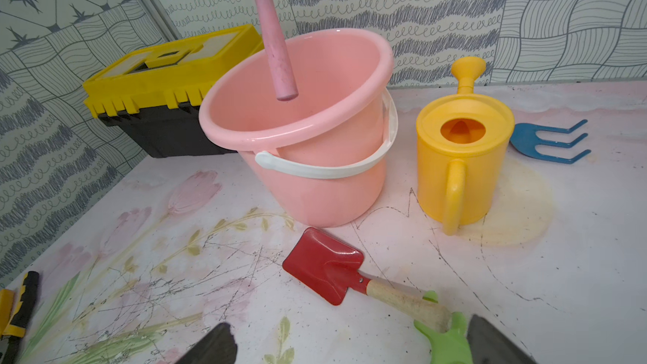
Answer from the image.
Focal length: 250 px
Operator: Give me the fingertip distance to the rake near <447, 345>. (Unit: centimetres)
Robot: approx 19.4cm
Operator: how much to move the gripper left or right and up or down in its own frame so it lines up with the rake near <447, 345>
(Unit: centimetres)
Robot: right: 9.4cm, then down: 14.2cm
